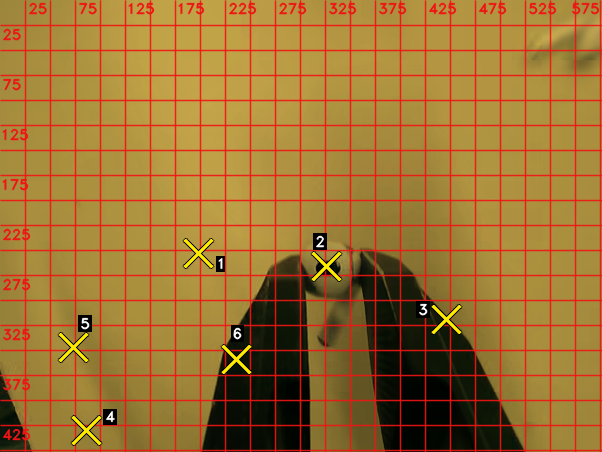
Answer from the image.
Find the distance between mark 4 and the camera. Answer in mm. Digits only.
162
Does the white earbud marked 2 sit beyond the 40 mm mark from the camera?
yep
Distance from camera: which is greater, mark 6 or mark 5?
mark 5
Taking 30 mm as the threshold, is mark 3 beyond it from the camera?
yep
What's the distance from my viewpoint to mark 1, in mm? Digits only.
149
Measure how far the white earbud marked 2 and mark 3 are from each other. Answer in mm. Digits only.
34
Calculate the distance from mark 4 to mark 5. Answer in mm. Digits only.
38
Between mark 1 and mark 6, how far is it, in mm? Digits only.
91
